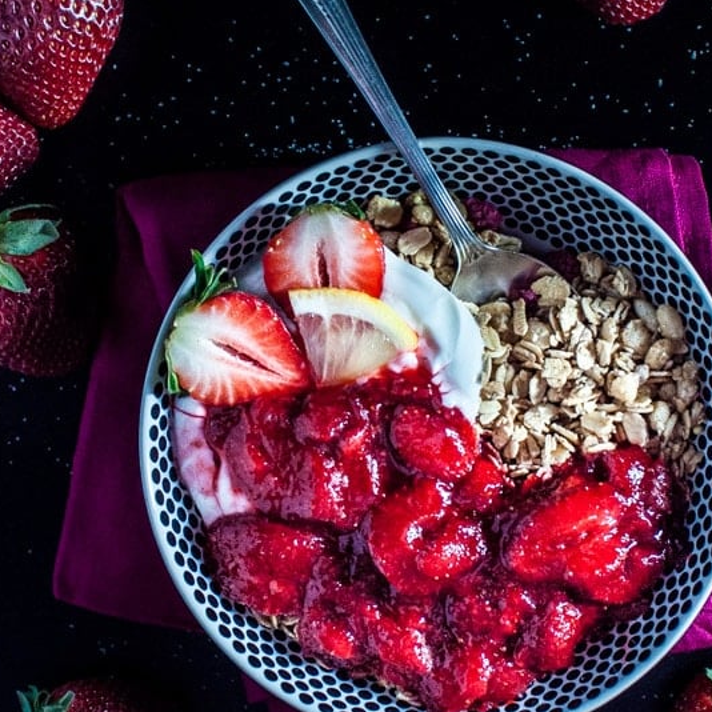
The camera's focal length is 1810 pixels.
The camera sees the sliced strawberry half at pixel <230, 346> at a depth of 43.9 cm.
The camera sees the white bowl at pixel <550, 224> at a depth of 47.4 cm.
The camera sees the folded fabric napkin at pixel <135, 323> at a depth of 48.4 cm.
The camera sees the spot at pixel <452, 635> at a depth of 44.0 cm.
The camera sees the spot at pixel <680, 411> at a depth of 45.2 cm.
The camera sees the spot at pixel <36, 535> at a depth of 50.0 cm.
